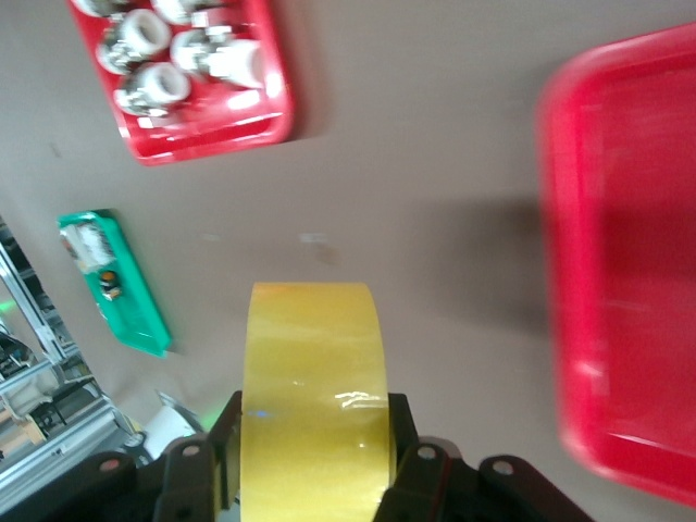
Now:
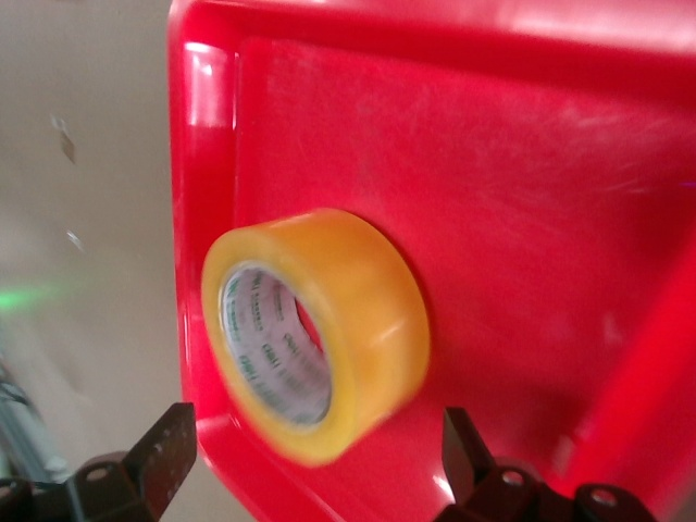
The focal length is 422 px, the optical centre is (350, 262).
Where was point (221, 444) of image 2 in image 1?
[607, 452]
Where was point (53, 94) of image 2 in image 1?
[304, 215]
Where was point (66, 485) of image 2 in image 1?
on the gripper
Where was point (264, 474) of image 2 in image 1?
[676, 465]
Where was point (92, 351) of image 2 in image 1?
hidden
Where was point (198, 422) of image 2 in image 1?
[579, 438]
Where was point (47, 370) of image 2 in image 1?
hidden
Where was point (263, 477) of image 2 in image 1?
[678, 468]
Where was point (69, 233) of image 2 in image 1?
hidden
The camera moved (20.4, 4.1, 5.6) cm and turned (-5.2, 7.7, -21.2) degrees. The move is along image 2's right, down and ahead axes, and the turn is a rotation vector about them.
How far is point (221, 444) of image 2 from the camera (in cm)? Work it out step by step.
Same point in image 1: (607, 452)
Lens distortion: small
With the camera's turn undone = (607, 452) rotated by (5.2, -7.7, 21.2) degrees = (458, 461)
Parallax in x = 458 - 221 = 237 px
Pixels from centre = 458 - 350 = 108 px
Depth = (focal length * move right - pixels from centre * move ahead) / parallax = (422 * 20.4 - 108 * 5.6) / 237 = (8608.8 - 604.8) / 237 = 8004 / 237 = 33.8 cm
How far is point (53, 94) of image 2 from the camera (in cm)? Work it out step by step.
Same point in image 1: (304, 215)
Lens distortion: small
With the camera's turn undone = (304, 215) rotated by (5.2, -7.7, 21.2) degrees = (274, 150)
Parallax in x = 274 - 53 = 221 px
Pixels from centre = 274 - 350 = -76 px
Depth = (focal length * move right - pixels from centre * move ahead) / parallax = (422 * 20.4 - (-76) * 5.6) / 221 = (8608.8 - (-425.6)) / 221 = 9034.4 / 221 = 40.9 cm
